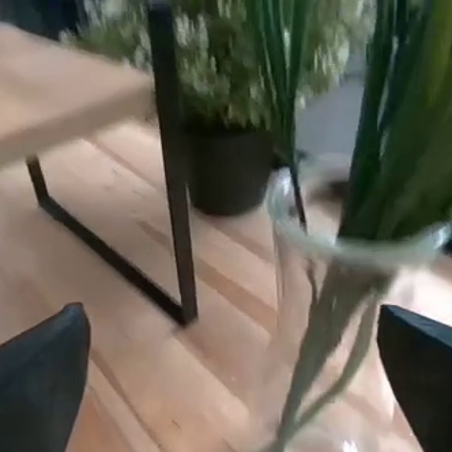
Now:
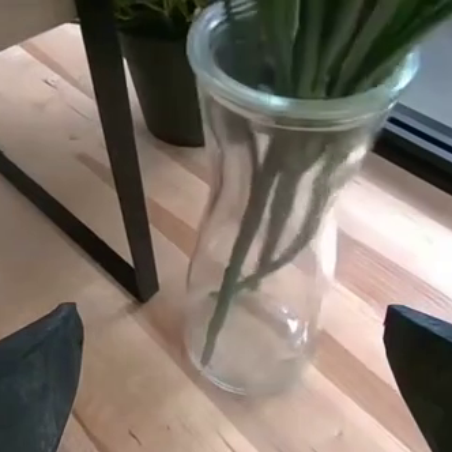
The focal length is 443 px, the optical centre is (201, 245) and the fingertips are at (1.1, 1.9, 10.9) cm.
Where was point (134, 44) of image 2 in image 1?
[186, 139]
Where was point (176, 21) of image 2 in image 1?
[218, 122]
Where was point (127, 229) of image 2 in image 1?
[179, 278]
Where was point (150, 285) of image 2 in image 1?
[191, 313]
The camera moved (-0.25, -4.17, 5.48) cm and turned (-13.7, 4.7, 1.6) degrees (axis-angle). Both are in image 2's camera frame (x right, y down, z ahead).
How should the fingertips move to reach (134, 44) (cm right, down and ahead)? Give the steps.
Match in image 1: (186, 139)
Lens distortion: small
With the camera's turn undone = (186, 139) rotated by (13.7, -4.7, -1.6) degrees = (141, 18)
Disparity in y = 18 - 44 = -26 px
Pixels from centre = 18 - 245 = -227 px
Depth = (focal length * move down - pixels from centre * move ahead) / disparity = (443 * (-4.17) - (-227) * 5.48) / (-26) = (-1847.31 - (-1243.96)) / (-26) = -603.35 / (-26) = 23.2 cm
Right of the camera = (x - centre x) * depth / focal length = (134 - 201) * 23.2 / 443 = -3.5 cm
Down from the camera = (y - centre y) * depth / focal length = (44 - 245) * 23.2 / 443 = -10.5 cm
Offset = (right, down, depth) - fingertips = (-3.5, -10.5, 23.2) - (1.1, 1.9, 10.9) = (-4.6, -12.4, 12.3) cm
Between the fingers? no
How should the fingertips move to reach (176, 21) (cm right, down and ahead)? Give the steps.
Match in image 1: (218, 122)
Lens distortion: small
With the camera's turn undone = (218, 122) rotated by (13.7, -4.7, -1.6) degrees = (176, -3)
Disparity in y = -3 - 21 = -24 px
Pixels from centre = -3 - 245 = -248 px
Depth = (focal length * move down - pixels from centre * move ahead) / disparity = (443 * (-4.17) - (-248) * 5.48) / (-24) = (-1847.31 - (-1359.04)) / (-24) = -488.27 / (-24) = 20.3 cm
Right of the camera = (x - centre x) * depth / focal length = (176 - 201) * 20.3 / 443 = -1.1 cm
Down from the camera = (y - centre y) * depth / focal length = (21 - 245) * 20.3 / 443 = -10.3 cm
Offset = (right, down, depth) - fingertips = (-1.1, -10.3, 20.3) - (1.1, 1.9, 10.9) = (-2.2, -12.2, 9.4) cm
Between the fingers? no
